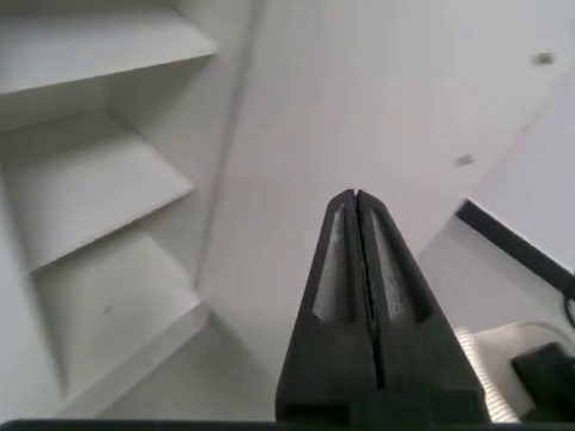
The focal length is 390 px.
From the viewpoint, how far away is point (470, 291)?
46.29 inches

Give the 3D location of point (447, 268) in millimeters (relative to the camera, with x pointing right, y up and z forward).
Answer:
(501, -168, 1184)

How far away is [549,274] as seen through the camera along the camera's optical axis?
4.113 feet

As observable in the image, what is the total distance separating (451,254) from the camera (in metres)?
1.207

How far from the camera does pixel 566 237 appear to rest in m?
1.174

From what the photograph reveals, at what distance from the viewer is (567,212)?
1.130 metres

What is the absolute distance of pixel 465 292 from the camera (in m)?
1.167

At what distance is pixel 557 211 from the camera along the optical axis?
1130mm

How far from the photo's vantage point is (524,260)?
1.280 meters

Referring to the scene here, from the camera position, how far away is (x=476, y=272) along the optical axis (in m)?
1.221
